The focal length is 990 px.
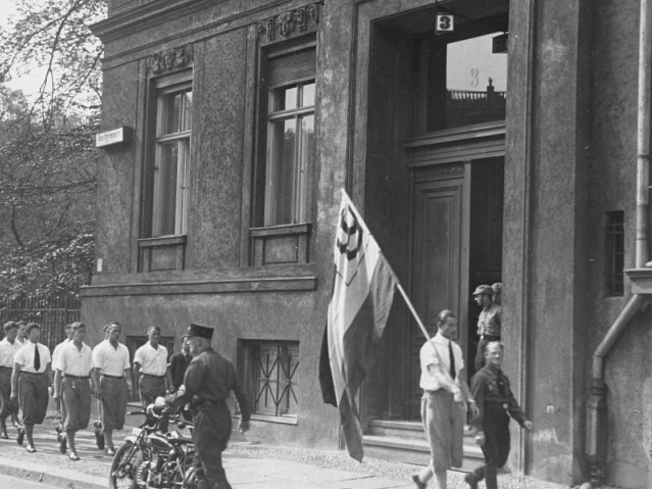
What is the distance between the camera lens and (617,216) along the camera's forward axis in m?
10.9

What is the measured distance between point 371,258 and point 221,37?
24.9 ft

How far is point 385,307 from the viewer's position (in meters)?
9.94

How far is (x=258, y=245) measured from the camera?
15.4 meters

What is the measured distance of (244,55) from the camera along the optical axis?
15873 millimetres

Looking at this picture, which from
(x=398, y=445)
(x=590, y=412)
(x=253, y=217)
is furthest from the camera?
(x=253, y=217)

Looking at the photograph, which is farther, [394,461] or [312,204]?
[312,204]

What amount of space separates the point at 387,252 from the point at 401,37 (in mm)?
3047

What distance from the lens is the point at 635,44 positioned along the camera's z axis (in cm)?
1082

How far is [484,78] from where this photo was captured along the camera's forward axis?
13240 mm

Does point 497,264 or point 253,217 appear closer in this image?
point 497,264

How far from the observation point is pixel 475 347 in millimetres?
12907

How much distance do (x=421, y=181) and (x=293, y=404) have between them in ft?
12.6

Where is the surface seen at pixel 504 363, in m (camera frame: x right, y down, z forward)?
(2.04, 1.37, 11.36)

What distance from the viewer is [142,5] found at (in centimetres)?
1784

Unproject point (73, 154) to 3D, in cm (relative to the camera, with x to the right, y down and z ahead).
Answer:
(-701, -250, 2739)

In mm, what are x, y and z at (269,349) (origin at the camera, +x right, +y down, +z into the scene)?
(-860, 1610, 15146)

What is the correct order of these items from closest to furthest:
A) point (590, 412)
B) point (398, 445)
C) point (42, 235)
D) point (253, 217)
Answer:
point (590, 412) → point (398, 445) → point (253, 217) → point (42, 235)

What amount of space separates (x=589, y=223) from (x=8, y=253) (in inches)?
819

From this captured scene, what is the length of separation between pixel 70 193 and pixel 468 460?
2077 centimetres

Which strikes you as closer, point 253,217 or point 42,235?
point 253,217

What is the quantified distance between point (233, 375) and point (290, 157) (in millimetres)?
6802

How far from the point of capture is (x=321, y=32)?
1440 cm
